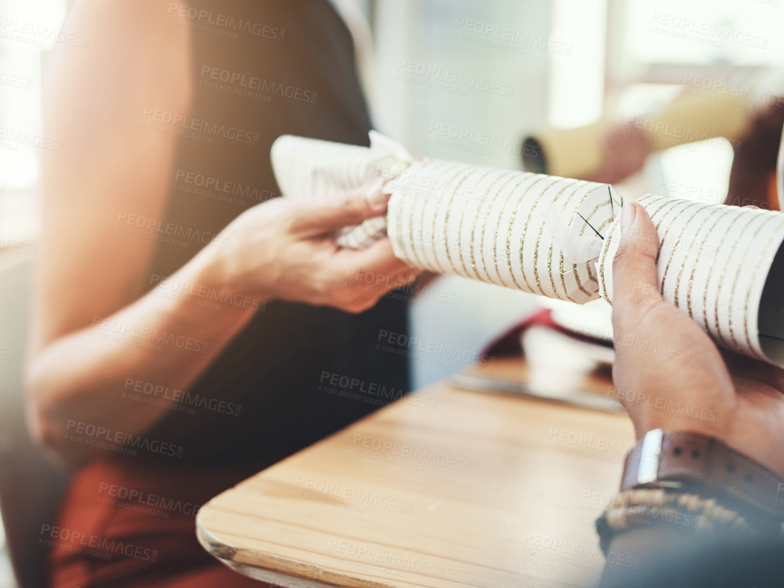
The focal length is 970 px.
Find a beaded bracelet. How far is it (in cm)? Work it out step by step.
Pixel: (671, 513)
Edge pixels: (603, 513), (778, 525)
Size in the image = √((778 − 603)² + (525 − 513)²) = 175 px
Real size ≈ 6.8 cm
Depth = focal length × real size / size in the image = 970 × 6.8 / 175 = 37.7 cm
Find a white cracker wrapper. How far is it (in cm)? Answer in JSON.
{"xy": [582, 238], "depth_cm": 40.4}
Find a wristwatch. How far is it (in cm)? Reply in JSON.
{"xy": [708, 473], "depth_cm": 38.2}
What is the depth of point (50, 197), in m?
0.525
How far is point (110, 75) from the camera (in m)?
0.521
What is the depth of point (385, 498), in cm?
46.1
